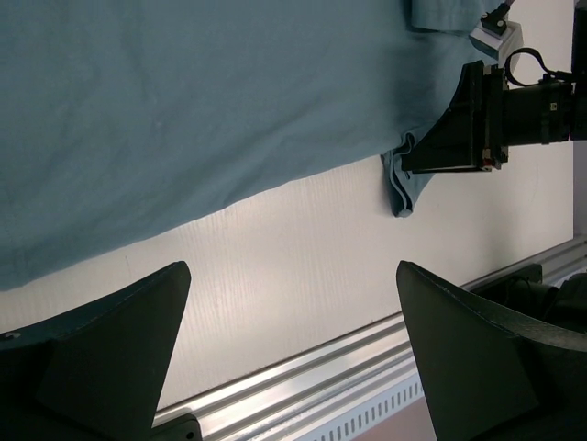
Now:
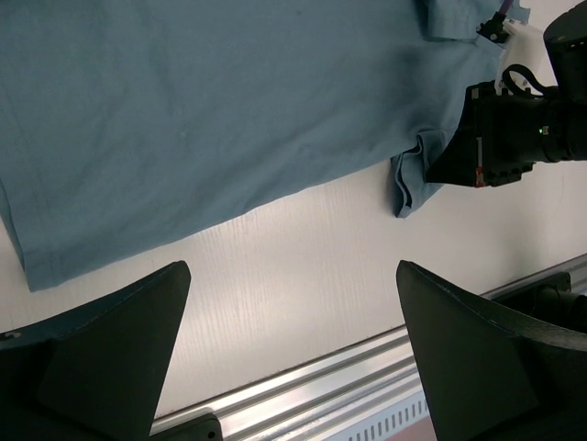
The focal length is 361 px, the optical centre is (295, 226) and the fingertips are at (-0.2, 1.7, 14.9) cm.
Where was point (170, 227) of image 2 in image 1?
[145, 222]
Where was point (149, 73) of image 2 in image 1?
[121, 58]
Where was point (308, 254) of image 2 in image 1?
[290, 248]
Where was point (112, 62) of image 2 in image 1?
[79, 43]
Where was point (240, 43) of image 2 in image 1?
[219, 28]
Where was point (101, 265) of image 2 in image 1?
[70, 263]
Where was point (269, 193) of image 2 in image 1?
[250, 187]
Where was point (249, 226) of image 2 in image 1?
[229, 221]
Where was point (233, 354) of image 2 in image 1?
[212, 352]
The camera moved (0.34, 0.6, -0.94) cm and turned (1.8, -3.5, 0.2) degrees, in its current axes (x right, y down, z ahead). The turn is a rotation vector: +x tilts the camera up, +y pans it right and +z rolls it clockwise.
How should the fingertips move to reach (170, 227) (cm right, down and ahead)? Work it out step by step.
In image 1: (145, 222)
Lens distortion: small
Corrected for the turn = (145, 222) rotated by (-1.8, 3.5, -0.2) degrees = (170, 234)
Parallax in y = 234 - 227 = 7 px, too small to triangulate
Depth by eye ≈ 30.2 cm
Right of the camera = (x - centre x) · depth / focal length = (170 - 295) · 30.2 / 361 = -10.5 cm
Down from the camera = (y - centre y) · depth / focal length = (227 - 226) · 30.2 / 361 = 0.1 cm
Offset = (right, down, depth) - fingertips = (-10.5, 0.1, 30.2) - (-0.2, 1.7, 14.9) = (-10.3, -1.6, 15.3) cm
Between the fingers? no
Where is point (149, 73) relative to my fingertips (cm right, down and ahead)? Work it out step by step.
In image 1: (121, 58)
Lens distortion: small
Corrected for the turn = (121, 58) rotated by (-1.8, 3.5, -0.2) degrees = (149, 76)
Parallax in y = 76 - 73 = 3 px, too small to triangulate
Depth by eye ≈ 29.2 cm
Right of the camera = (x - centre x) · depth / focal length = (149 - 295) · 29.2 / 361 = -11.8 cm
Down from the camera = (y - centre y) · depth / focal length = (73 - 226) · 29.2 / 361 = -12.4 cm
Offset = (right, down, depth) - fingertips = (-11.8, -12.4, 29.2) - (-0.2, 1.7, 14.9) = (-11.6, -14.1, 14.3) cm
Between the fingers? no
